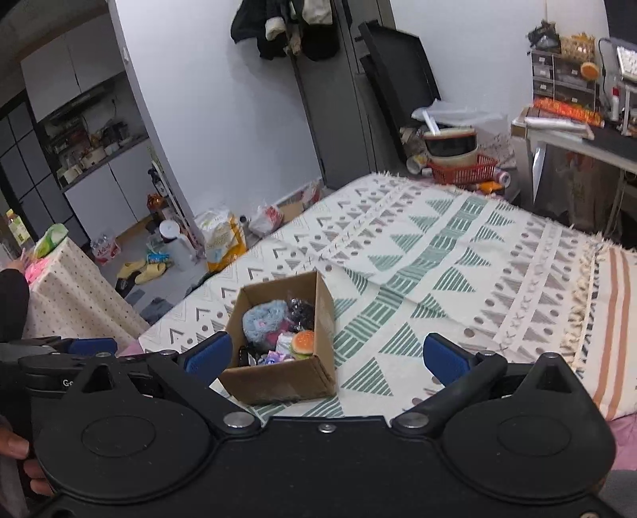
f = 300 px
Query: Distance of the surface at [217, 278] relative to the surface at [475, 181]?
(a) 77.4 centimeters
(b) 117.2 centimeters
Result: (a)
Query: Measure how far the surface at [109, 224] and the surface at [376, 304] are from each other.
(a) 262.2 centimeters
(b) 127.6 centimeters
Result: (a)
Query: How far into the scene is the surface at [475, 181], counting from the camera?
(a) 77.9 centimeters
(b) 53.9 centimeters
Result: (a)
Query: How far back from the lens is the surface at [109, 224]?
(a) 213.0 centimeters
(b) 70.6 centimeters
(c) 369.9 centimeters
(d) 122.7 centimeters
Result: (a)
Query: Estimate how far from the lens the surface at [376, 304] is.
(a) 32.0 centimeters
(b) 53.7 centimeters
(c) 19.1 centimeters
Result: (b)
